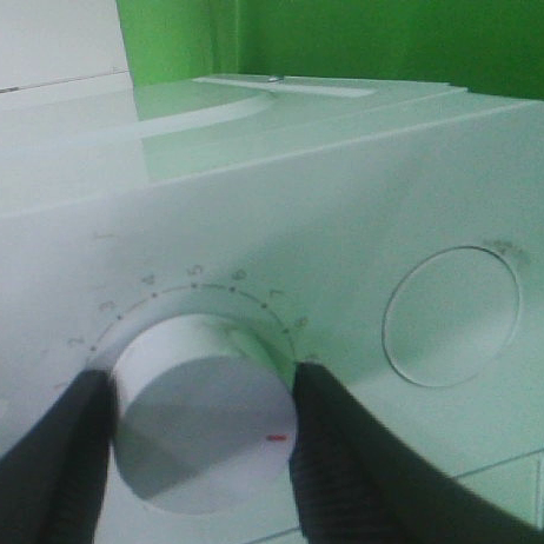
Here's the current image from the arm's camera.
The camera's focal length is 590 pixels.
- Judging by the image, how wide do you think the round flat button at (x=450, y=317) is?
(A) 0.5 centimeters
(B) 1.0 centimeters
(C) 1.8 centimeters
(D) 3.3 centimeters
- (D)
